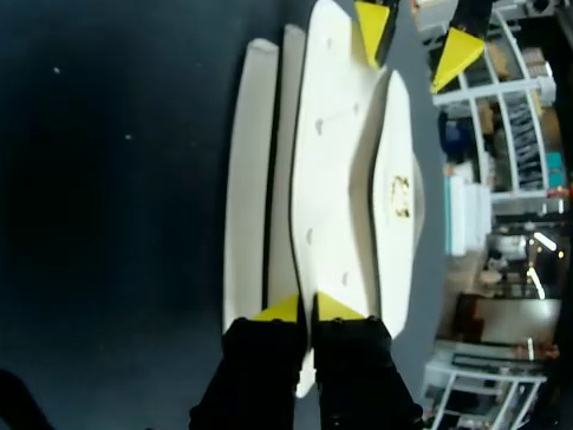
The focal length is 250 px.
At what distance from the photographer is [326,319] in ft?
0.274

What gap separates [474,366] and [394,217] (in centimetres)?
325.0

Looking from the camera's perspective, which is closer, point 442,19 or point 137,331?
point 137,331

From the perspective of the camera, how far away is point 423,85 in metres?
0.388

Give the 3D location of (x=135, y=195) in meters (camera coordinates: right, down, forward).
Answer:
(-0.069, -0.008, 0.099)

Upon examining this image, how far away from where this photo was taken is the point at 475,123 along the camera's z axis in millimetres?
1968

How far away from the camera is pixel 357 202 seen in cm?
12.2

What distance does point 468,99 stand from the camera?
201.1 cm

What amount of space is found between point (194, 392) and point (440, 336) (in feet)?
12.316

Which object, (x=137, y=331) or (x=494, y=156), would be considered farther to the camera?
(x=494, y=156)

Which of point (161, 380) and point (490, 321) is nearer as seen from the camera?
point (161, 380)

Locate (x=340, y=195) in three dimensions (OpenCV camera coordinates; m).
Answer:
(0.024, -0.009, 0.110)

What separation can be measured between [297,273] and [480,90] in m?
3.037

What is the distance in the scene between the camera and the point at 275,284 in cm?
12.2

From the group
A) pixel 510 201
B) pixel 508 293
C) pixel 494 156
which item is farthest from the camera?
pixel 508 293

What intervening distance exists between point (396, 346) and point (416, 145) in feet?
0.942

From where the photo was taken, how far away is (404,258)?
0.486 ft

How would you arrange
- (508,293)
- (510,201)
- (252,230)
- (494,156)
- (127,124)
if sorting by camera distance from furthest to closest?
(508,293) > (494,156) > (510,201) > (252,230) > (127,124)

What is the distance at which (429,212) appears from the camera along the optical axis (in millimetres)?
353

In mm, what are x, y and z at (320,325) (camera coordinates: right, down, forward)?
(11, 38, 80)

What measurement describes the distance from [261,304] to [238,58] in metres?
0.144

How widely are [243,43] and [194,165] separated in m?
0.089

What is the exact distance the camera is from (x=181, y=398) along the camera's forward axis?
0.105m
